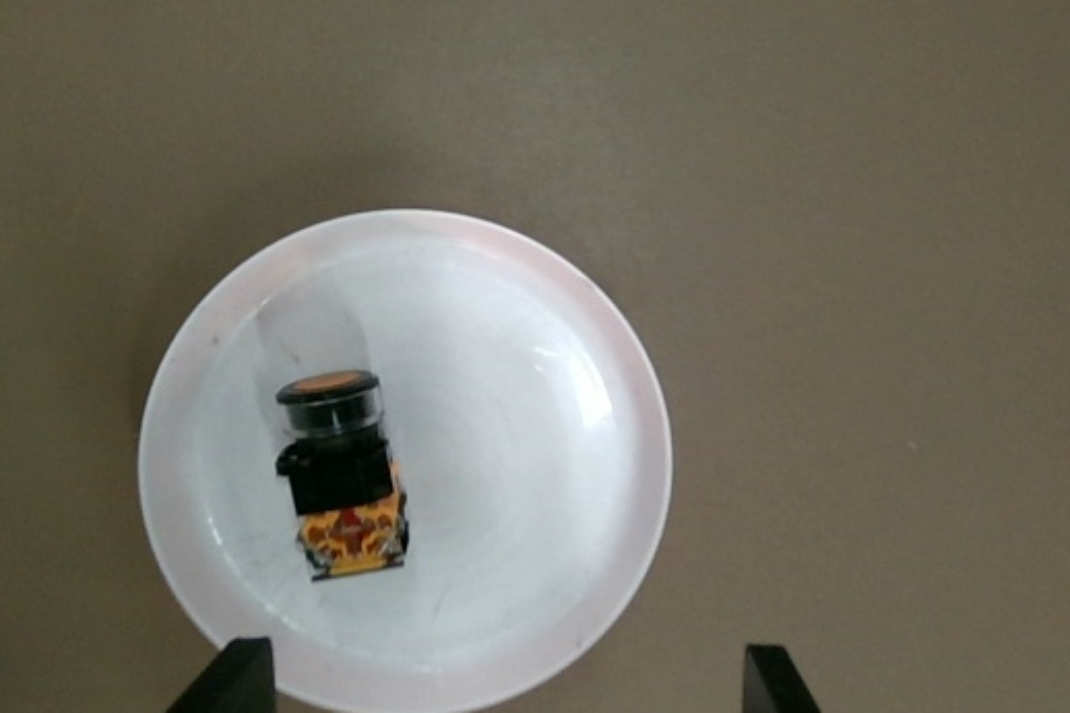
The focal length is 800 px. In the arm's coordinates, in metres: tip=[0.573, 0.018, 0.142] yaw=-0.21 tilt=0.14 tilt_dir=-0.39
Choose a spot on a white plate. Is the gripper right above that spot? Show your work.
White plate: at (525, 406)
Spot straight below the gripper: (486, 487)
Offset right in the picture ≈ 0.015 m
Offset up in the picture ≈ 0.030 m
Picture right, in the arm's axes = (cos(yaw), sin(yaw)) = (cos(-0.21), sin(-0.21)) = (0.978, -0.208)
Picture up, in the arm's axes = (-sin(yaw), cos(yaw)) = (0.208, 0.978)
Move = offset right * picture right + offset up * picture up = 0.015 * (0.978, -0.208) + 0.030 * (0.208, 0.978) = (0.021, 0.026) m
Target = tip + move = (0.573, 0.018) + (0.021, 0.026) = (0.594, 0.044) m
Distance to move = sqrt(0.021^2 + 0.026^2) = 0.033 m
Lined up (within 0.02 m)? 0.033 >= 0.02, so no
